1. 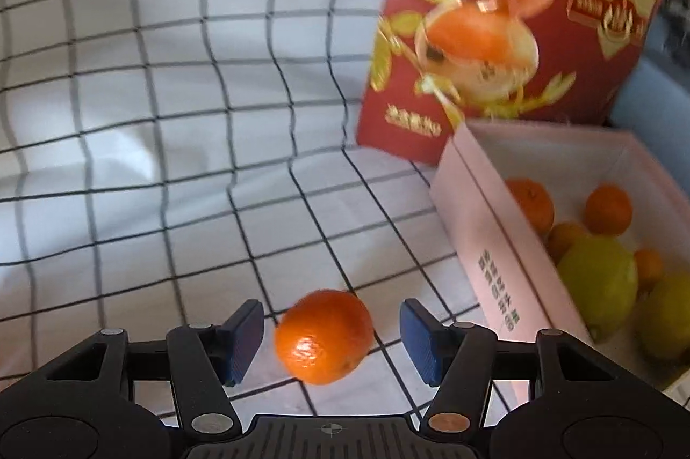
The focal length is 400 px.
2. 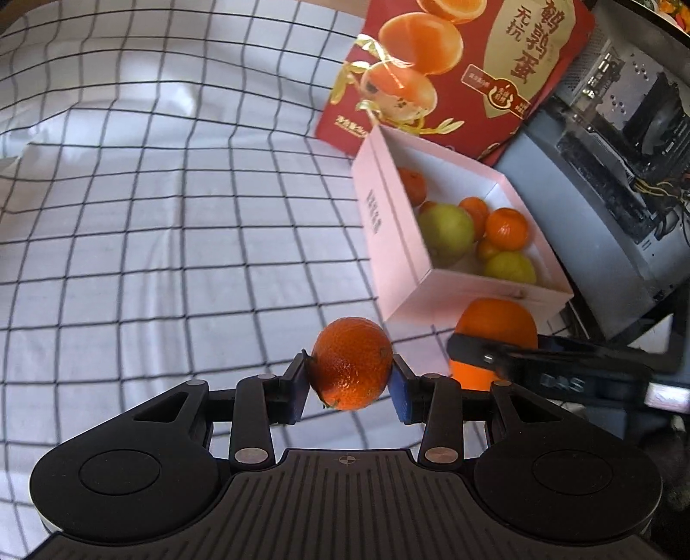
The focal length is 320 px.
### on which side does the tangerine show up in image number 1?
Right

